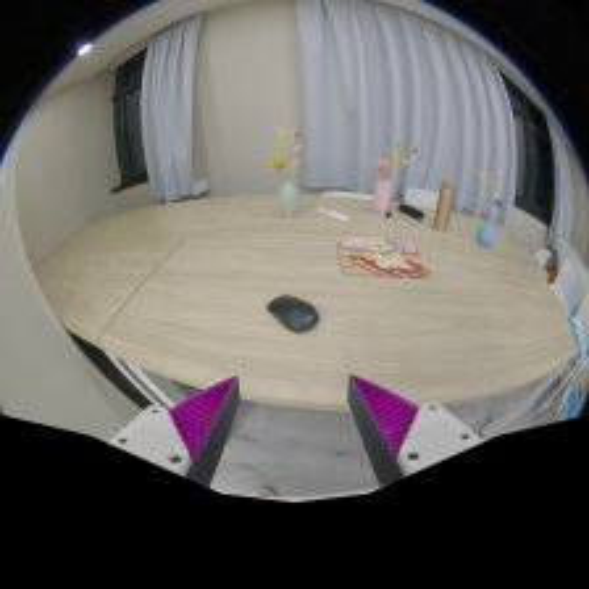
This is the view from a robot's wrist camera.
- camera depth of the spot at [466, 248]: 0.668 meters.
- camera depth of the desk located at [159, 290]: 0.520 meters.
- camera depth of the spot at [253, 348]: 0.389 meters.
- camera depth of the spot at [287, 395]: 0.320 meters.
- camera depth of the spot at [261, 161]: 1.330 meters.
